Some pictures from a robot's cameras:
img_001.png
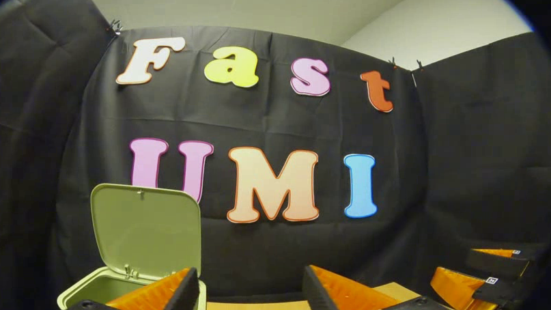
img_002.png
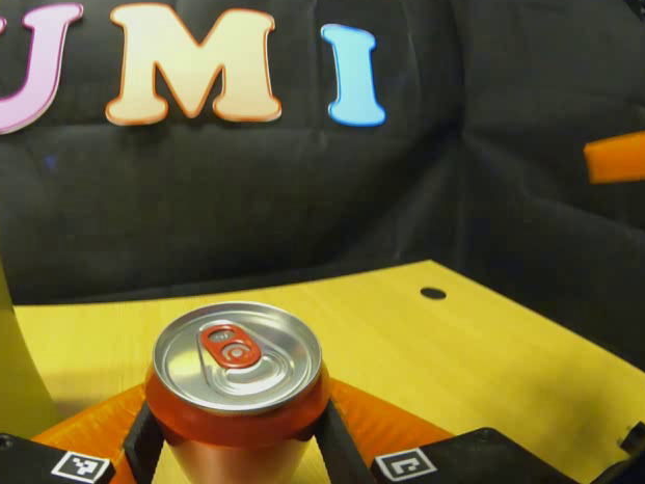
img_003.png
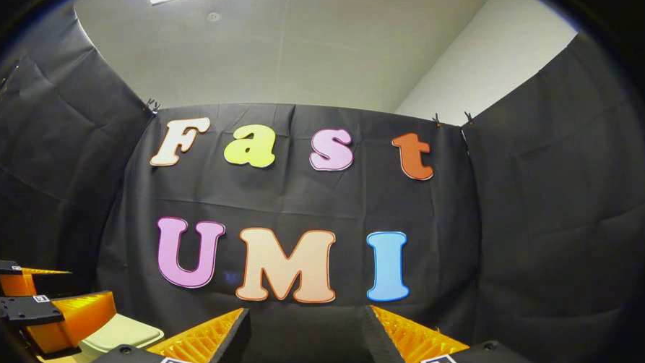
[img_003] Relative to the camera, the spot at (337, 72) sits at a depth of 212.4 centimetres.
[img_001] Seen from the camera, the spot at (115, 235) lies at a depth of 25.0 centimetres.
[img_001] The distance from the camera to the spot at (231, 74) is 77.7 centimetres.
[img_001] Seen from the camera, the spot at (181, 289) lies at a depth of 9.3 centimetres.
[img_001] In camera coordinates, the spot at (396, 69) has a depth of 98.1 centimetres.
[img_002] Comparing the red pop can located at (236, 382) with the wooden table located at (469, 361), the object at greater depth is the wooden table.
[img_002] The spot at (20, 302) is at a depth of 42.9 centimetres.
